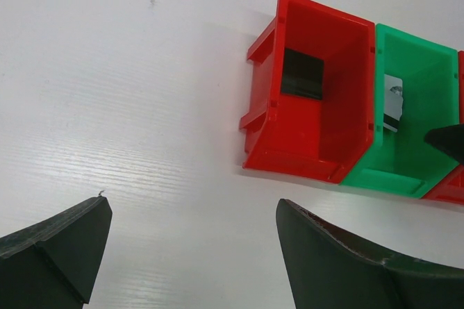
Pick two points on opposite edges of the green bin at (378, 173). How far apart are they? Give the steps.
True span ≈ 18.3 cm
Edges: (395, 193), (429, 41)
Span in pixels = √((429 − 395)² + (193 − 41)²) = 156 px
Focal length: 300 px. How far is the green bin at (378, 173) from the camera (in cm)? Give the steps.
Depth = focal length × true span / span in pixels = 300 × 18.3 / 156 = 35.2 cm
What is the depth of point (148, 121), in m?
0.327
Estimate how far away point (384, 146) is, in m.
0.407
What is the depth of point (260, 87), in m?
0.321
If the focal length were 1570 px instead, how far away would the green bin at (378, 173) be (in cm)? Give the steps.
Depth = focal length × true span / span in pixels = 1570 × 18.3 / 156 = 184.2 cm
